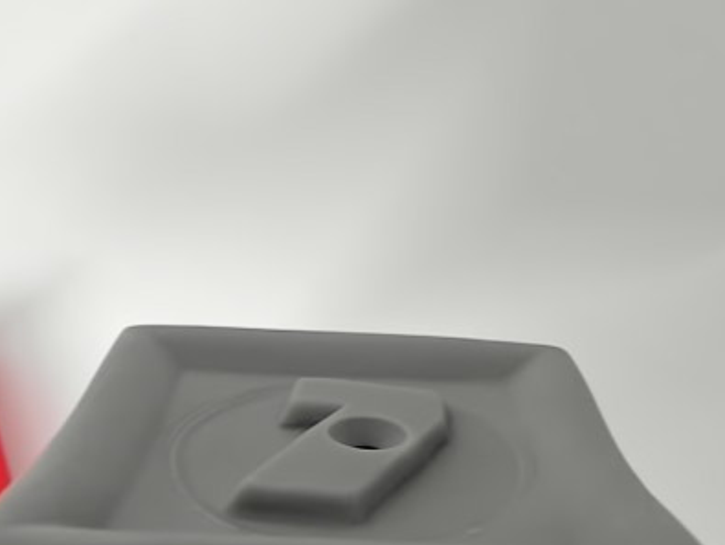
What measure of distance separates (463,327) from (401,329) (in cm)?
1.5

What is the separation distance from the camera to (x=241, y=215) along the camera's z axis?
0.219 meters

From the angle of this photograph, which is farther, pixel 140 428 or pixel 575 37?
pixel 575 37

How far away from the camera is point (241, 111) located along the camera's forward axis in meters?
0.213

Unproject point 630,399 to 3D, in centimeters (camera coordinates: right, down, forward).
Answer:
(6.6, 3.1, 22.9)

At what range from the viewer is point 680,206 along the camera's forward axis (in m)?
0.218

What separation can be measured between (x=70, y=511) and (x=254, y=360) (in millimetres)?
34

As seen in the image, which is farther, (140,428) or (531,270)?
(531,270)

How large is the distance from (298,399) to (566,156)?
136mm

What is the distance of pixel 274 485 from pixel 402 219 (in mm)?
143

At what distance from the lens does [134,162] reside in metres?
0.216

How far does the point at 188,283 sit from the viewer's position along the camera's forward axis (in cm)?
22.2

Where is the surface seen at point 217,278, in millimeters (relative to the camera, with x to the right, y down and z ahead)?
(-35, 1, 222)

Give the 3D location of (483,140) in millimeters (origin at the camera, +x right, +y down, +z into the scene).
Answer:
(28, -30, 215)

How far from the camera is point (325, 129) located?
0.214 m

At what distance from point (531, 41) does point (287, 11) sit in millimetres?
54

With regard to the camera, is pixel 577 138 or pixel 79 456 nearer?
pixel 79 456

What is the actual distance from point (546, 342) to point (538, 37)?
0.231 feet

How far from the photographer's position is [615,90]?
0.212 metres

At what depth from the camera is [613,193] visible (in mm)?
218

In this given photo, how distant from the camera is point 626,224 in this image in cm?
21.9
